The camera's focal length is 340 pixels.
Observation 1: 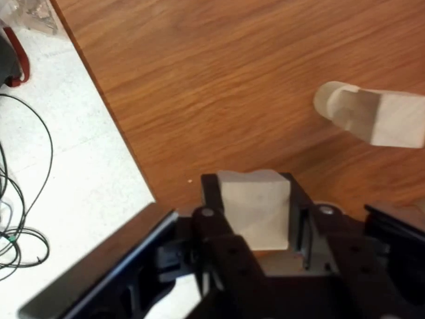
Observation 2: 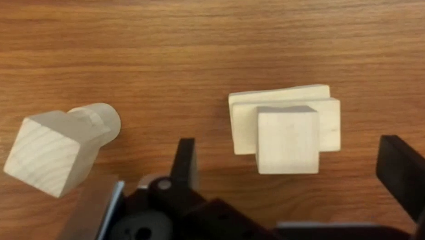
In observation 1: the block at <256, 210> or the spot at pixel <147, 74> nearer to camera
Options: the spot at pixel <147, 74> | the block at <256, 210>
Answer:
the block at <256, 210>
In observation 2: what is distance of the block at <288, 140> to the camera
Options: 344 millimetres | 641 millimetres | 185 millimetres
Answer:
185 millimetres
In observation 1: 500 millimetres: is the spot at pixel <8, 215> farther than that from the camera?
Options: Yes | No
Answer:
Yes
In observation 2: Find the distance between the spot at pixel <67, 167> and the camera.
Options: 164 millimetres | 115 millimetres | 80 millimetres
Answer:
164 millimetres
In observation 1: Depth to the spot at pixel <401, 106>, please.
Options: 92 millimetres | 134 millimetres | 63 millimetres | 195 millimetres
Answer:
195 millimetres
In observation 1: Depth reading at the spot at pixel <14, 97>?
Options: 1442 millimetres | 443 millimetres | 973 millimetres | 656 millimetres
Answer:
973 millimetres
